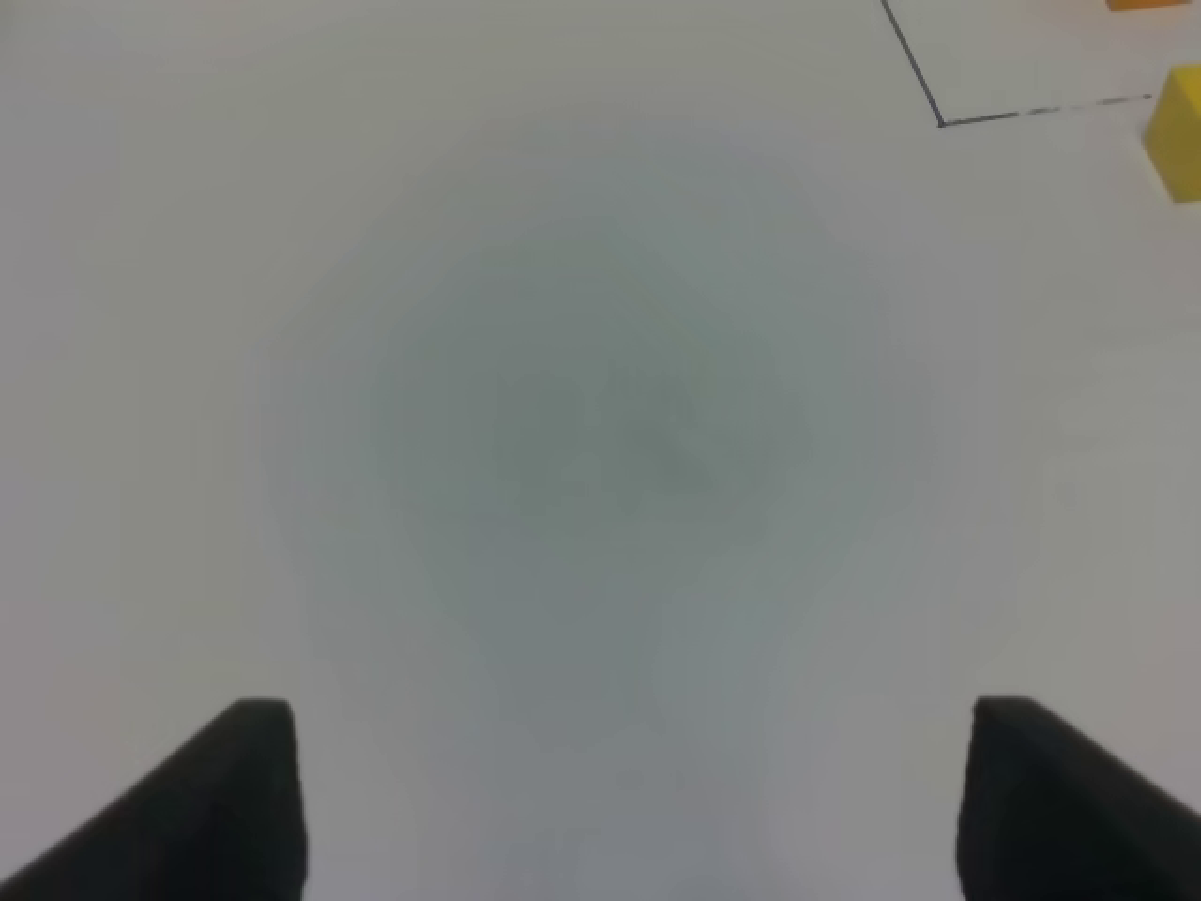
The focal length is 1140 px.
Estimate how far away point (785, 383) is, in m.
0.441
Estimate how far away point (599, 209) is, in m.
0.500
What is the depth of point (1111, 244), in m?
0.472
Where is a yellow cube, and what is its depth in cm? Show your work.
Location: (1183, 130)
Edge pixels: (1171, 68), (1171, 198)
Size in the image = 198 - 68 = 130 px
Real size ≈ 5.6 cm
Depth = focal length · real size / size in the image = 1140 · 5.6 / 130 = 49.1 cm
